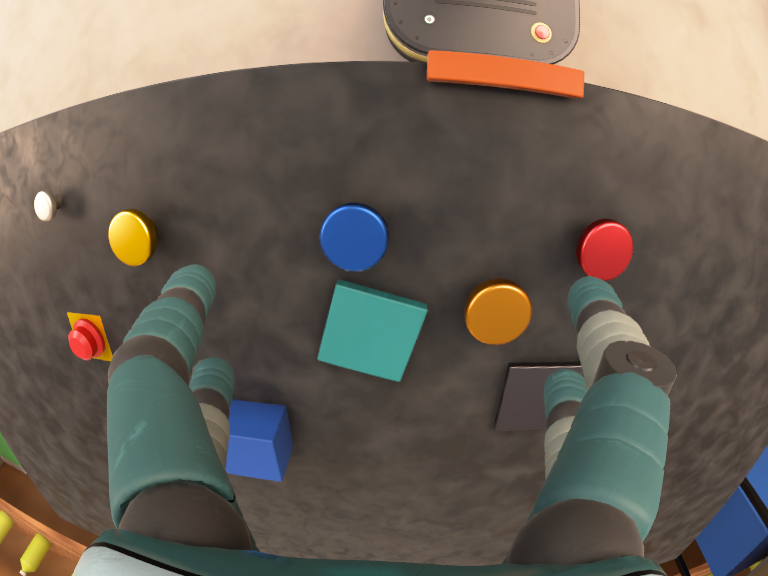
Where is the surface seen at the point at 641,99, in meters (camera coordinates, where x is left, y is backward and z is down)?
(-0.236, -0.269, -0.172)

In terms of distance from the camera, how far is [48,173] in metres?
0.32

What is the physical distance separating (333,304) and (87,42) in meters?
1.39

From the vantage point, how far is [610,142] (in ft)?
0.95

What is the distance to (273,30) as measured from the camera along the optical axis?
0.88m

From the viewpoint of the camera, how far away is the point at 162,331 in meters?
0.08

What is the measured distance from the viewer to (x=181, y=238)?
0.34m

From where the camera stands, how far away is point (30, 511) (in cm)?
171.3

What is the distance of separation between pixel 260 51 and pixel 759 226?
45.52 inches

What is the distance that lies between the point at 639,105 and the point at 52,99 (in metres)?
1.68

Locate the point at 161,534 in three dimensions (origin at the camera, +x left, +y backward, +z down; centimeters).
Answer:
(2.6, -3.4, 2.9)

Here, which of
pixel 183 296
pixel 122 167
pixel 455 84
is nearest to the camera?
pixel 183 296

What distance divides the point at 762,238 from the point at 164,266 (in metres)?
0.69

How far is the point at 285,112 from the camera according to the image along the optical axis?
295mm

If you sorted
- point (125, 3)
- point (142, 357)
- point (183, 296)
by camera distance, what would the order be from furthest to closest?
point (125, 3) → point (183, 296) → point (142, 357)

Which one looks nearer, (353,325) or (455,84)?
(455,84)

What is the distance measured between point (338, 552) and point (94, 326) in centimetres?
52.7

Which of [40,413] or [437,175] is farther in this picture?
[40,413]

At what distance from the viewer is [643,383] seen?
0.198 feet

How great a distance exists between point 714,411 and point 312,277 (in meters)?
0.60

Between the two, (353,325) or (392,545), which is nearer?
(353,325)

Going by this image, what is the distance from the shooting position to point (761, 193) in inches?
11.28

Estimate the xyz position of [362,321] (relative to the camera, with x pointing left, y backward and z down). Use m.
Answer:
(0.020, -0.354, 0.031)
